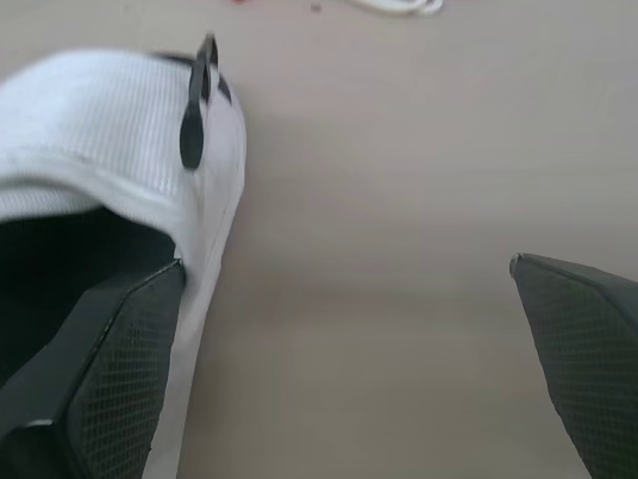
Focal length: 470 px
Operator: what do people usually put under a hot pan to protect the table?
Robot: a trivet or heat mat
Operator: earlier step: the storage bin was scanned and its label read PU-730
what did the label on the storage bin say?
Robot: it said PU-730
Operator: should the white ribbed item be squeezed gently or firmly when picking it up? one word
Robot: gently
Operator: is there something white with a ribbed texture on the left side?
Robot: yes, there is
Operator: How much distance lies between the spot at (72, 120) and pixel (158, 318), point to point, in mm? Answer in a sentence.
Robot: In the real scene, the spot at (72, 120) and pixel (158, 318) are separated by 52 mm, point to point.
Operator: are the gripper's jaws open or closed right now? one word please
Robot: open
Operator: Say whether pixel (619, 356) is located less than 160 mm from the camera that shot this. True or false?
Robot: True.
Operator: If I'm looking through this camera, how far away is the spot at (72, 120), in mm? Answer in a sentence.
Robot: From the viewpoint of this photo, the spot at (72, 120) is 103 mm away.
